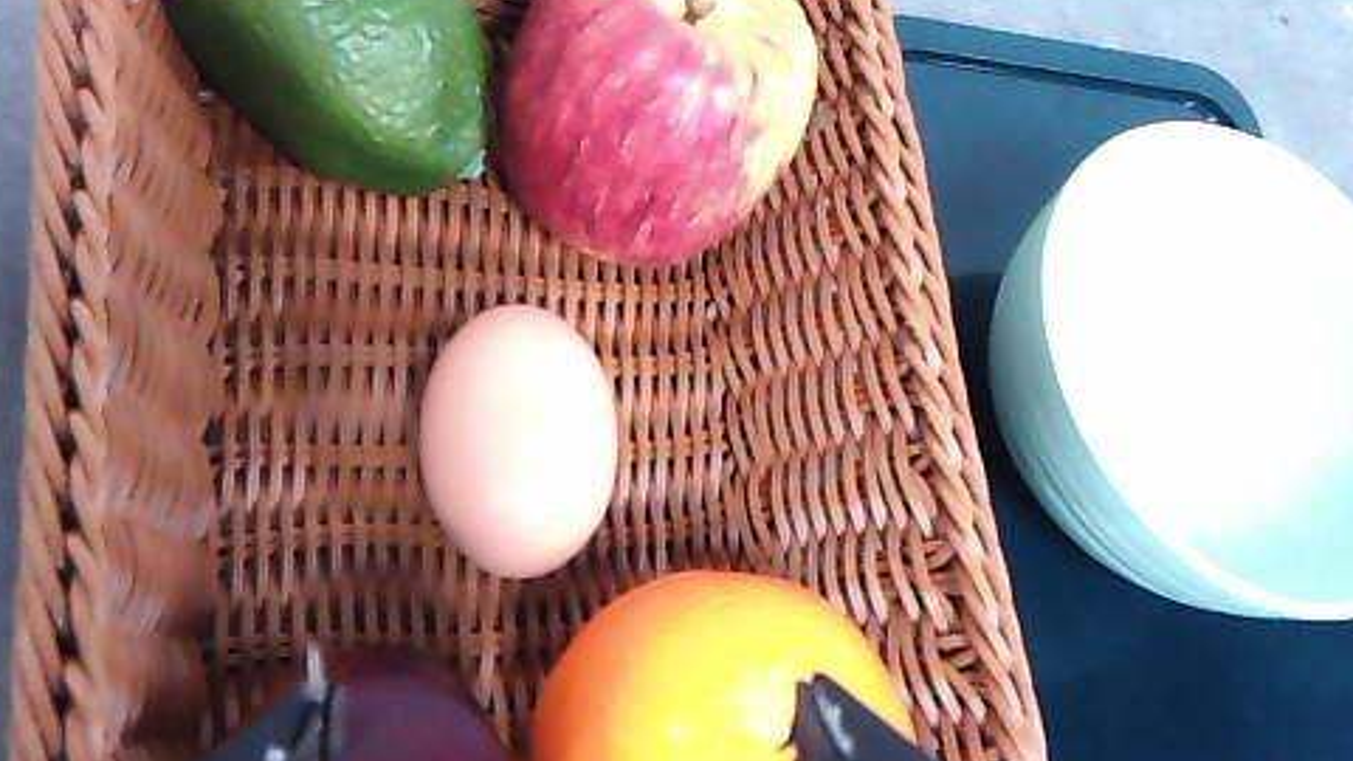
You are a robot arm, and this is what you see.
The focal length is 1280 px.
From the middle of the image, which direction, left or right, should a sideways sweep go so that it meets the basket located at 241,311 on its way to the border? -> left
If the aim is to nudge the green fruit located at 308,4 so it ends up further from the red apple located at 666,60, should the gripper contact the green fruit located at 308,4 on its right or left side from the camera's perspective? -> right
